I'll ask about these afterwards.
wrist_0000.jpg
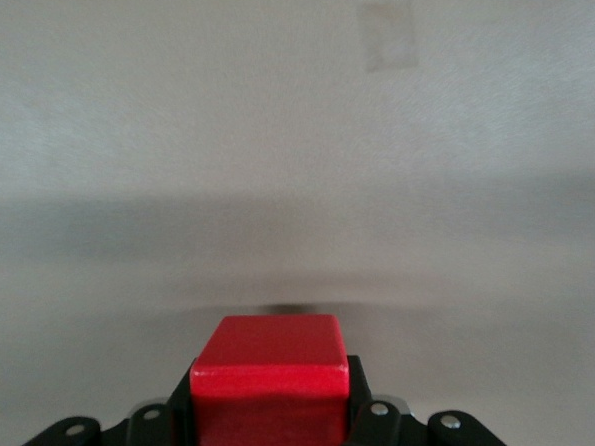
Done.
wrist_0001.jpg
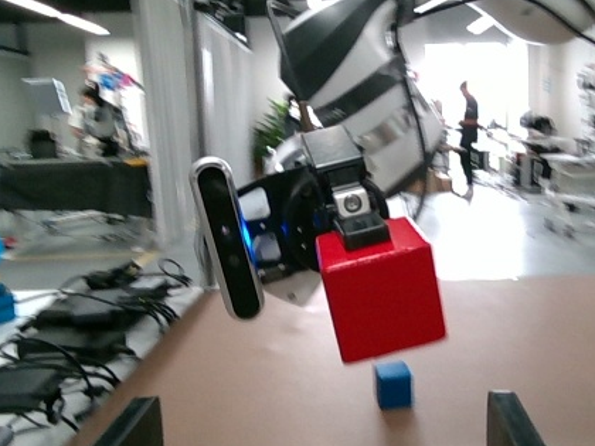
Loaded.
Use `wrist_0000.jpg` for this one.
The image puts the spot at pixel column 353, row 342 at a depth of 19 cm.
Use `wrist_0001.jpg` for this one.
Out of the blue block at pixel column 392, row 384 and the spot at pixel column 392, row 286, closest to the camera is the spot at pixel column 392, row 286.
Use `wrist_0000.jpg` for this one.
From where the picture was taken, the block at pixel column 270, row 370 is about 12 cm away.
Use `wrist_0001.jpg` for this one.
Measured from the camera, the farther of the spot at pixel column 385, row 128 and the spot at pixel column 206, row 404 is the spot at pixel column 206, row 404.
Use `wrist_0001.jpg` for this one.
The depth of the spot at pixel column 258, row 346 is 107 cm.
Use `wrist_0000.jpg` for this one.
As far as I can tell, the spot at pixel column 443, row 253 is 18 cm from the camera.
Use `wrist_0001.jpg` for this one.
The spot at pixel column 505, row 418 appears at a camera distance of 13 cm.
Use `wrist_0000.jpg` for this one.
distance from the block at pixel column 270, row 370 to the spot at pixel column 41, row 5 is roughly 18 cm
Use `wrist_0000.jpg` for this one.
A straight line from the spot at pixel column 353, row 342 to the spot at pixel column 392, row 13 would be 15 cm long.
